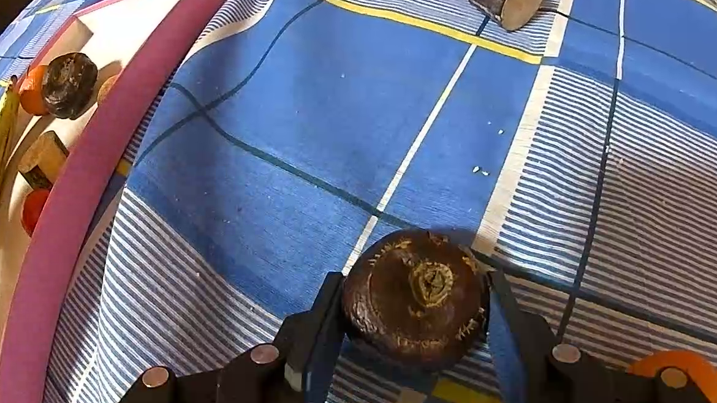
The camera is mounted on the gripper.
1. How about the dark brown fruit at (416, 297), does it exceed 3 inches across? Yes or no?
no
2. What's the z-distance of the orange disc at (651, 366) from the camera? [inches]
3.3
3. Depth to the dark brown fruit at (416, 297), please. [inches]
4.0
